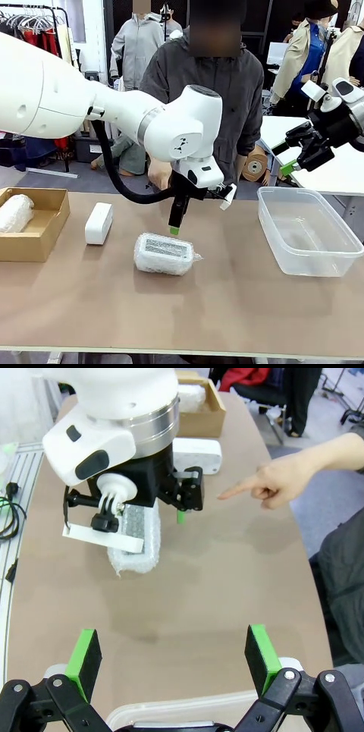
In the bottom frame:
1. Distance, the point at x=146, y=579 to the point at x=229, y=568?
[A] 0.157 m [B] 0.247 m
[A]
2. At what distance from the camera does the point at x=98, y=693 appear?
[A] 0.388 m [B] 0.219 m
[A]
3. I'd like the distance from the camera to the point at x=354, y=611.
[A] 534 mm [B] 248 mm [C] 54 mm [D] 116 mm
[A]
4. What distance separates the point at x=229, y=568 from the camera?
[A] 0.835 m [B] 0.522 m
[B]
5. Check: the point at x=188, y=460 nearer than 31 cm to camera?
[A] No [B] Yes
[A]
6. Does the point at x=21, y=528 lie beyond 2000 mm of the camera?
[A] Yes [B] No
[B]
